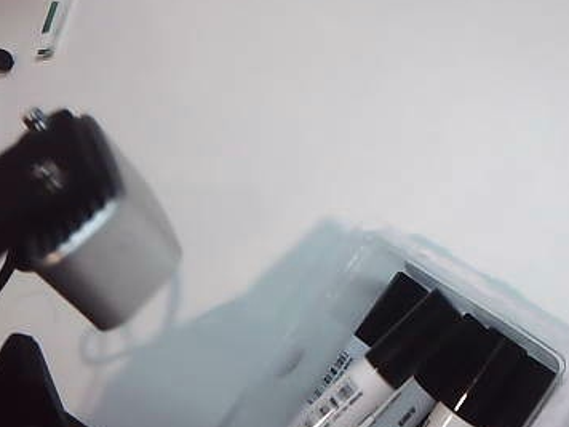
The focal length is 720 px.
Relative to the camera, point [509, 370] sits at a depth of 23.9cm.
Relative to the camera, point [472, 227] sits at a depth of 28.9cm.
Relative to the camera, point [50, 138] sits at a depth of 16.8cm.
Relative to the camera, point [398, 272] sits at a depth of 28.2cm.
Relative to the camera, point [302, 136] sits at a depth of 36.4cm.
Relative to the camera, point [189, 232] sits at a depth of 37.8cm.
Point [99, 403] has a depth from the camera of 36.0cm.
As the crow flies, point [398, 272] to point [189, 232] is 13.4cm.
